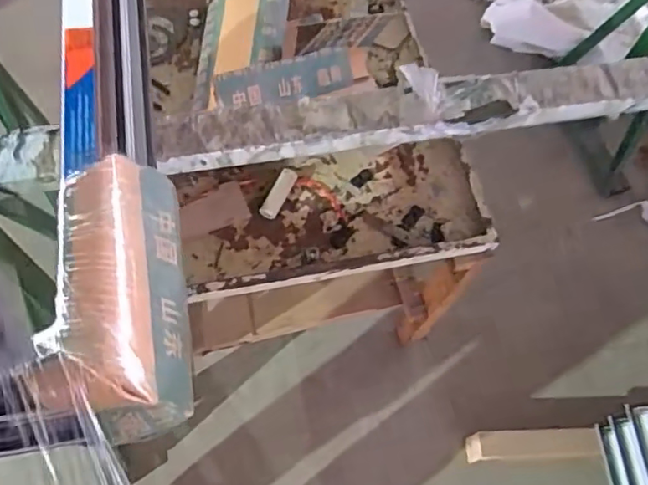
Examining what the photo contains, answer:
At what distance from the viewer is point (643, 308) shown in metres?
1.521

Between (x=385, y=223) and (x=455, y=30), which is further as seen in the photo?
(x=455, y=30)

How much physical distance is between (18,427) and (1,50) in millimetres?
1625

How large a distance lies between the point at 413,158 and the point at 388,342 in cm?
60.0

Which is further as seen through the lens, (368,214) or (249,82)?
(368,214)

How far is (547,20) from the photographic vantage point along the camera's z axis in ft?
5.549

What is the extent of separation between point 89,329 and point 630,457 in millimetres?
1144

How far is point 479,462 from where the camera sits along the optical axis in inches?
50.60

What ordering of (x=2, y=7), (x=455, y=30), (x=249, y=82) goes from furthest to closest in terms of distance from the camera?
(x=455, y=30) → (x=2, y=7) → (x=249, y=82)

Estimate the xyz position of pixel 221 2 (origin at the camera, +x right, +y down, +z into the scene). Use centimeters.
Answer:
(-17.2, -40.3, 95.9)

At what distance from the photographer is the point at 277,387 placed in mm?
1325

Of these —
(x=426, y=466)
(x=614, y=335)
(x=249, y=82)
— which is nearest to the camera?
(x=249, y=82)

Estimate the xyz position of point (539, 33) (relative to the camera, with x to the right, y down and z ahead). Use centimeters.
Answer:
(63.3, -61.4, 168.4)

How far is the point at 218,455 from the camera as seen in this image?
4.158ft

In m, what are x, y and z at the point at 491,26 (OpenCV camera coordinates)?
(0.519, -0.669, 1.772)

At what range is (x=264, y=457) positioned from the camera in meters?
1.268

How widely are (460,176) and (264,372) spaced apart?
0.687 metres

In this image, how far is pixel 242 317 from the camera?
1097mm

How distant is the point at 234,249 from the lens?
2.720 ft

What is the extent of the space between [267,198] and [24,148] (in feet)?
1.113

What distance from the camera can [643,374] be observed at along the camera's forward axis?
142.9 cm

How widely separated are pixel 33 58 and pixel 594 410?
1.800m

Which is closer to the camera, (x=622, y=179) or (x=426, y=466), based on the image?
(x=426, y=466)
